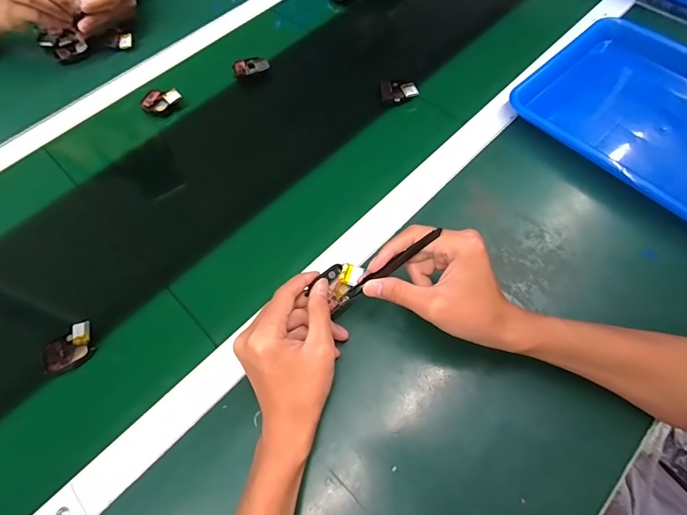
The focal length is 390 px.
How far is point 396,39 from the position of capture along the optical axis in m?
1.201

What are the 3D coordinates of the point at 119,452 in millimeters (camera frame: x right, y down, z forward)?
(-200, 175, 360)

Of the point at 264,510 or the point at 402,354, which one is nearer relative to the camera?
the point at 264,510

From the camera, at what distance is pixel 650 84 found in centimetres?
54.7

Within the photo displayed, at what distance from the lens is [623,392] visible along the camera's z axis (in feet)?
1.080

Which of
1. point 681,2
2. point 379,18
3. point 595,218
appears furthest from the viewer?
point 379,18

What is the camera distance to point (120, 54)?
61.9cm

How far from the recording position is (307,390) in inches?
12.40

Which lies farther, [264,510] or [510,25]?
[510,25]

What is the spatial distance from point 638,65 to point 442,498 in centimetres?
62.0

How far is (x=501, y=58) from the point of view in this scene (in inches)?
25.52

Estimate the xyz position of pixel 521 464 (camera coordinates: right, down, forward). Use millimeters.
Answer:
(155, 180, 337)

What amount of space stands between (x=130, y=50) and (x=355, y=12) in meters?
0.919

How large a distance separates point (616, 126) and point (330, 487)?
1.714ft

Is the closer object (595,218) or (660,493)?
(595,218)

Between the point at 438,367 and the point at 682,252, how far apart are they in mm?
302

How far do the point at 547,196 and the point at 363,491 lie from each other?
366 millimetres

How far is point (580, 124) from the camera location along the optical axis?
0.535m

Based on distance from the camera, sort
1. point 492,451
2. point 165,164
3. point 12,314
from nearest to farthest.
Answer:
point 492,451
point 12,314
point 165,164

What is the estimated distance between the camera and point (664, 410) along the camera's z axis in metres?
0.319

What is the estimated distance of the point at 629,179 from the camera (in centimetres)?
43.9

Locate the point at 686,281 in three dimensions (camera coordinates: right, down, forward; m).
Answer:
(0.358, 0.025, 0.399)

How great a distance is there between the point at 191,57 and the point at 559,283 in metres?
0.598
